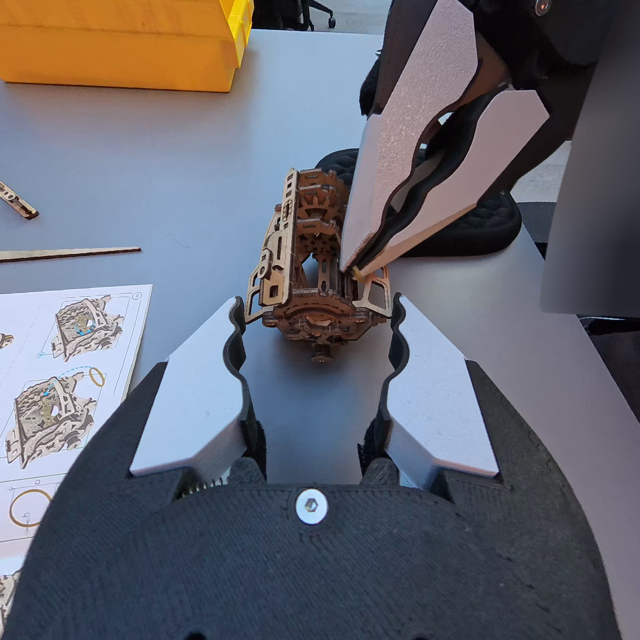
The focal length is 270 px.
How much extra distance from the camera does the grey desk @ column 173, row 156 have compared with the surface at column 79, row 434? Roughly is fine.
About 13 centimeters.
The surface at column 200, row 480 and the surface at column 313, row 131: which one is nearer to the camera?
The surface at column 200, row 480.
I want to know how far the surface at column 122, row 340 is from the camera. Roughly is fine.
About 18 centimeters.
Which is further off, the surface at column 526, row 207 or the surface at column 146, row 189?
The surface at column 526, row 207.
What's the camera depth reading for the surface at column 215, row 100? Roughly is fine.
About 33 centimeters.
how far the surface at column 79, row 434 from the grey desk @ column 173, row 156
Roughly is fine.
About 26 centimeters.
